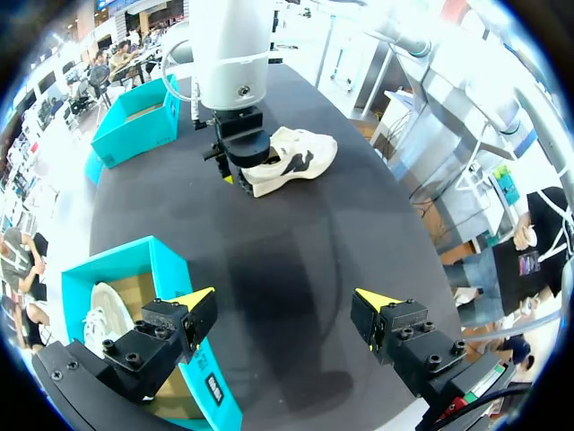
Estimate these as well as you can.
> the spot at (x=228, y=333) further than 0.7 m from cam
Answer yes or no.
no
> How far back from the lens is the spot at (x=352, y=272)?
0.391 m, roughly.
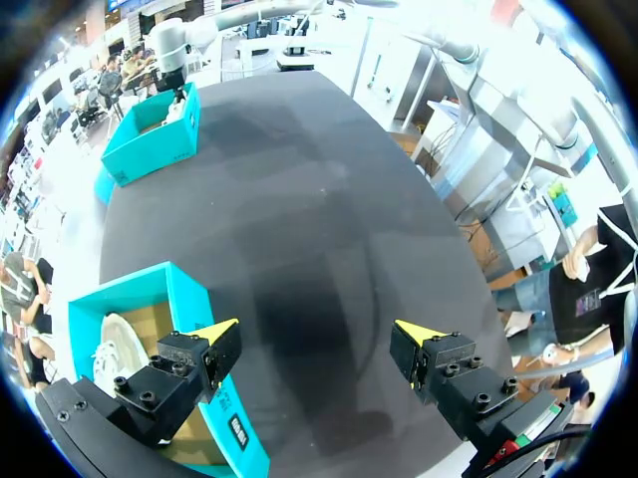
> the spot at (x=438, y=255) further than 0.22 m from cam
Answer yes or no.
yes
> How far back from the lens is the spot at (x=245, y=416)?
0.259 m, roughly.
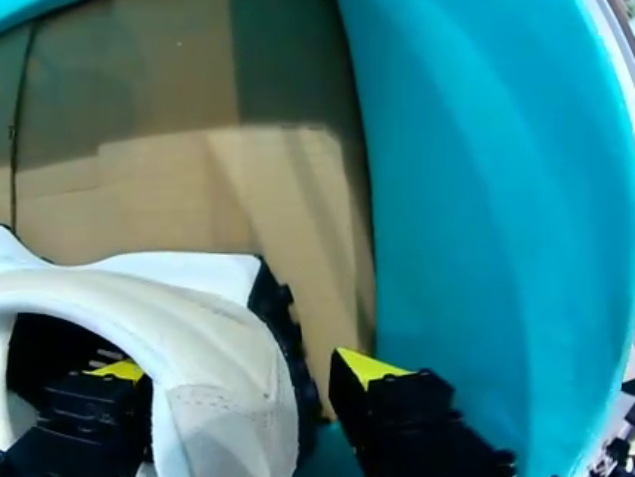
> the spot at (x=258, y=80) further than 0.079 m from cam
Answer yes or no.
yes
> How far back from the lens is the spot at (x=478, y=377)?
0.084 m, roughly.
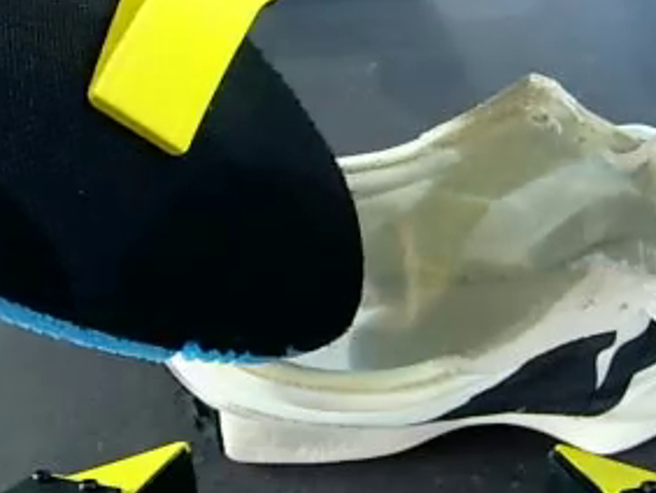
> the spot at (x=229, y=415) further than 0.1 m from cam
Answer yes or no.
yes
> How far back from the lens is the spot at (x=396, y=436)?
0.175 m, roughly.
